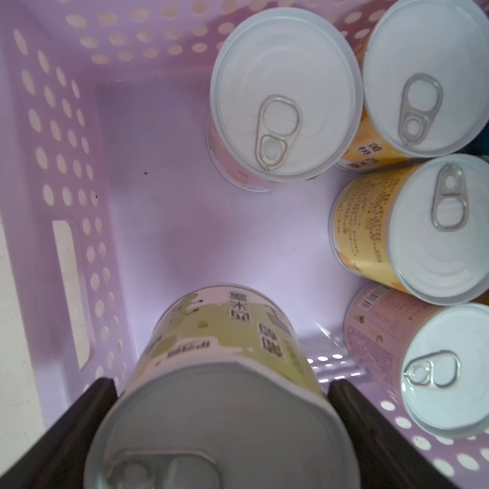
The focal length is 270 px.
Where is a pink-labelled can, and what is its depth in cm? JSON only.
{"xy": [445, 357], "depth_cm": 15.6}
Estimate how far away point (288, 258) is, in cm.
20.4
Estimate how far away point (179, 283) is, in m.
0.197
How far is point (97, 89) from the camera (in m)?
0.179
